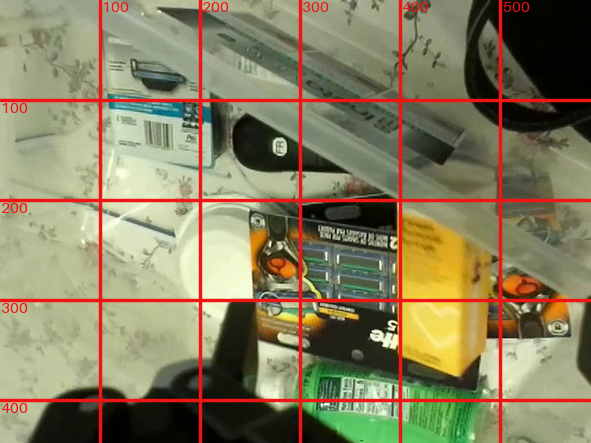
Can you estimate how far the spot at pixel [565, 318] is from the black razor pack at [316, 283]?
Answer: 0.205 m
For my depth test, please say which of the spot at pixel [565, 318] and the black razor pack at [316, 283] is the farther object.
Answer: the black razor pack at [316, 283]
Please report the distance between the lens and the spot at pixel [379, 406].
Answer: 0.546 m
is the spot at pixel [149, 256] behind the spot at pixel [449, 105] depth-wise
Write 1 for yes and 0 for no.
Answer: 1
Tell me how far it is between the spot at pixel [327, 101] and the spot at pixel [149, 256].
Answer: 0.434 m
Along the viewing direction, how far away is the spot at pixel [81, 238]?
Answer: 0.687 m
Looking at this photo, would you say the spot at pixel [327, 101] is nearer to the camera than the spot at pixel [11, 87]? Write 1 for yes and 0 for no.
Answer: 1
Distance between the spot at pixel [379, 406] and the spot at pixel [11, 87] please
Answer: 0.484 m
